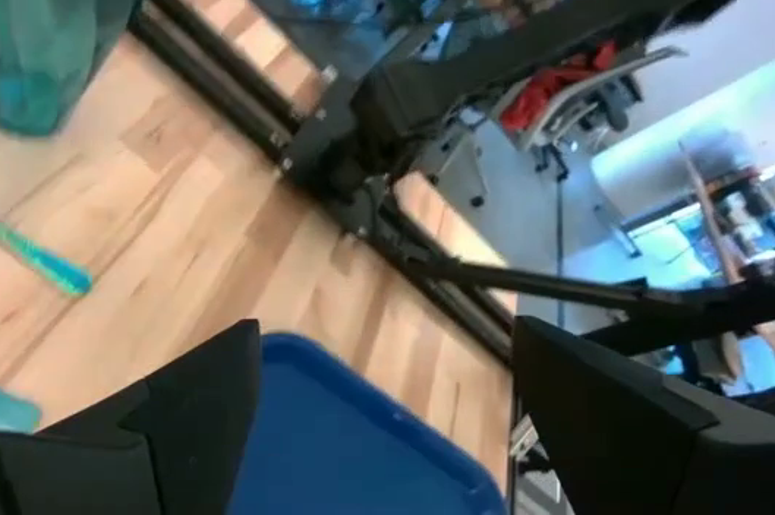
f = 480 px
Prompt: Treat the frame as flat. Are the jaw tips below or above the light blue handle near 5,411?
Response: Above.

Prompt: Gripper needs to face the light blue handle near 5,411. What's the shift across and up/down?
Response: 8.1 inches left; 4.8 inches down.

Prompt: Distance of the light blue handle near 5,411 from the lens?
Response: 10.7 inches.

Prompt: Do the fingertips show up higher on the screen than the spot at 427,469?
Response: Yes.

